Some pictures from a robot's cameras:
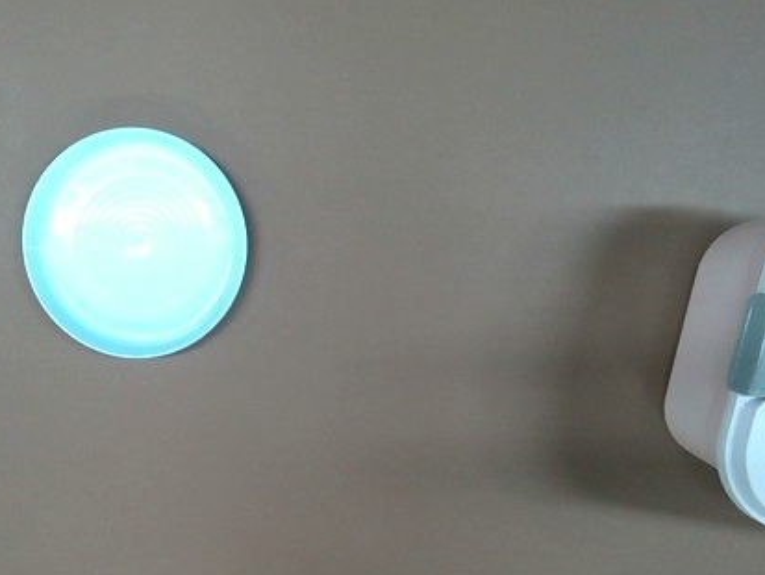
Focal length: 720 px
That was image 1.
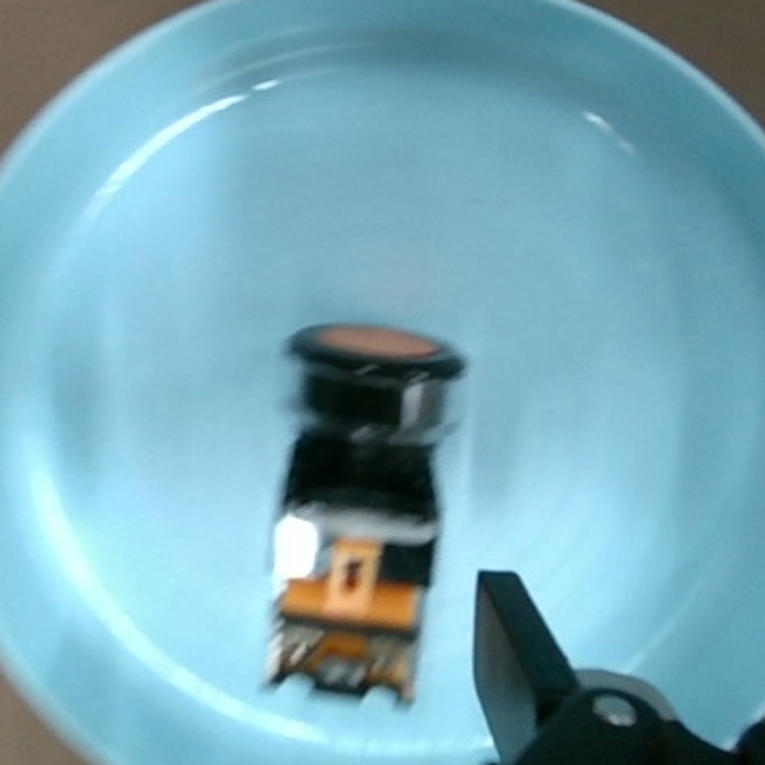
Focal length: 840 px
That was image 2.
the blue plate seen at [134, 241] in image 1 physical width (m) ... 0.186
